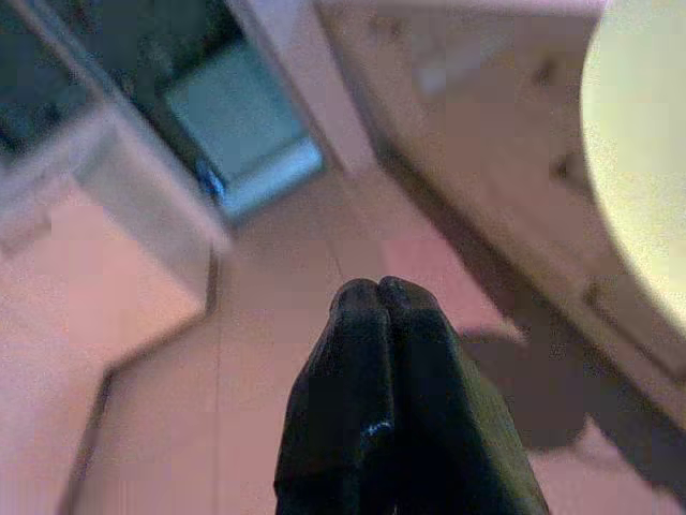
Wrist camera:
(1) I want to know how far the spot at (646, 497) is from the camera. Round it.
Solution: About 73cm from the camera.
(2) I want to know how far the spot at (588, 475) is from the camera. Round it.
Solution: About 78cm from the camera.
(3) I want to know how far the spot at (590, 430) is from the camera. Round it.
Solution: About 83cm from the camera.
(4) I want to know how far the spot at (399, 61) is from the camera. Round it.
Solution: About 101cm from the camera.
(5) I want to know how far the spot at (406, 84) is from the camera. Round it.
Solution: About 107cm from the camera.
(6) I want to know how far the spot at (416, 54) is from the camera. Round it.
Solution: About 89cm from the camera.
